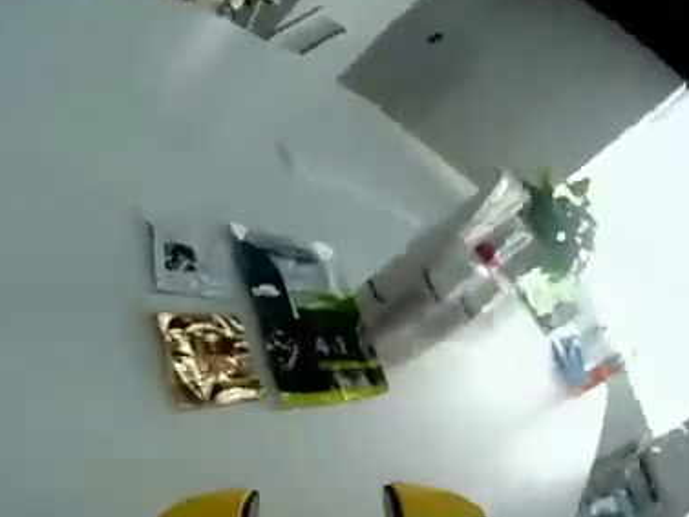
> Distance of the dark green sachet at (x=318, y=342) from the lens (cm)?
That's 28.5 centimetres.
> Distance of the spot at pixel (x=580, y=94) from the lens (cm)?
That's 221.5 centimetres.
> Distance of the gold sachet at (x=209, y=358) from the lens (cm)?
That's 21.4 centimetres.
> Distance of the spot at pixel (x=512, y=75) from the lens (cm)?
That's 250.6 centimetres.
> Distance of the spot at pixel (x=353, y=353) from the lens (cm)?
That's 30.6 centimetres.
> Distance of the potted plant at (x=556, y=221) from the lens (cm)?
That's 103.2 centimetres.
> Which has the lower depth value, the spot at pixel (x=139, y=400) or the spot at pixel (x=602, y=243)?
I'd say the spot at pixel (x=139, y=400).
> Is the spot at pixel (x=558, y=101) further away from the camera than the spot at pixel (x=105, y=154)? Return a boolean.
True
